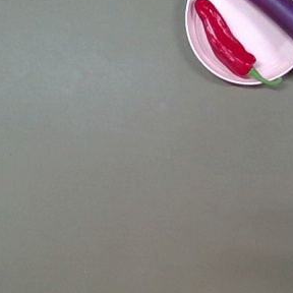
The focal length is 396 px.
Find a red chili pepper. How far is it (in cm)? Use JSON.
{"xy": [224, 35], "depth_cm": 60.2}
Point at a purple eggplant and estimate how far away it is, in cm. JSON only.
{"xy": [284, 15], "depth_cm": 58.5}
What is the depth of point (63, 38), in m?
0.633
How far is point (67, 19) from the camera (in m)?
0.630
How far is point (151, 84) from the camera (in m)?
0.641
